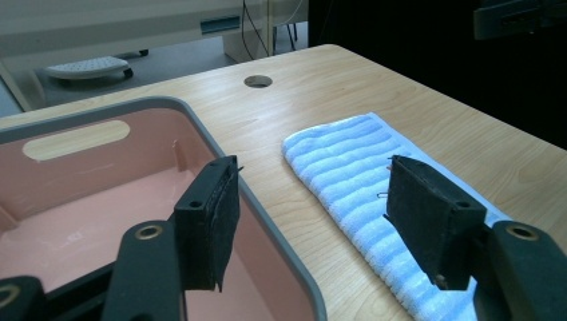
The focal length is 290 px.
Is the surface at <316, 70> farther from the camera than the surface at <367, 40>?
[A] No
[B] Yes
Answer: A
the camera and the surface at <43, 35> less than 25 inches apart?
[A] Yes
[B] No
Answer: B
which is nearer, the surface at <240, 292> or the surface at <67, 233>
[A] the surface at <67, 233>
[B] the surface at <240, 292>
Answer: B
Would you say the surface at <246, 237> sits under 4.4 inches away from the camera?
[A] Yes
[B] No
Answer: B
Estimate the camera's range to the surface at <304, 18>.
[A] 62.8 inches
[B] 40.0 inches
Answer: A
